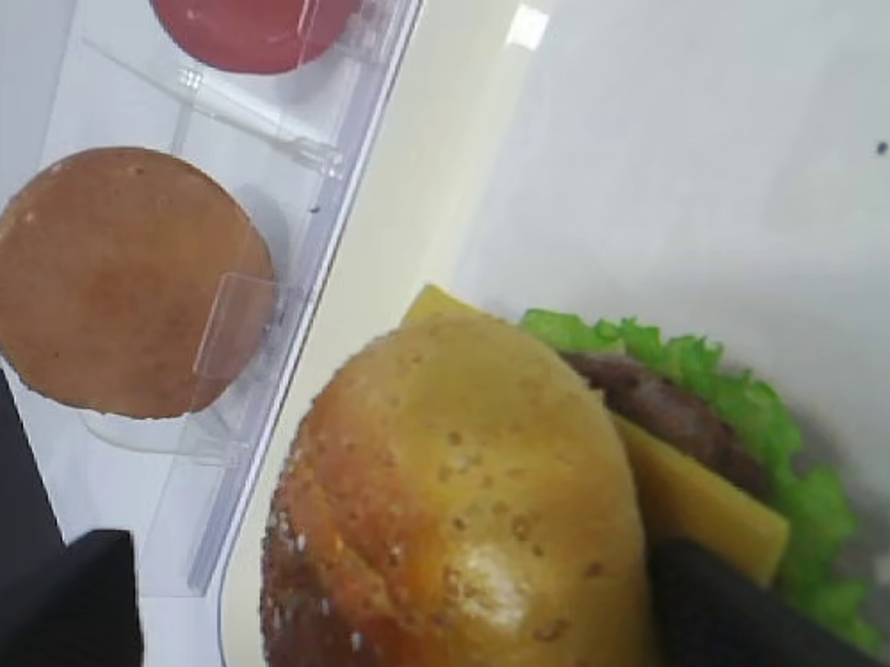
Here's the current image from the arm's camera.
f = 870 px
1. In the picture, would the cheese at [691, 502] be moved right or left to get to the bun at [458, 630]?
left
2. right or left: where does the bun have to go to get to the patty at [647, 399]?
right
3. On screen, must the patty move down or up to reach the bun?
down
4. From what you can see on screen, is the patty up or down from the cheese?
up
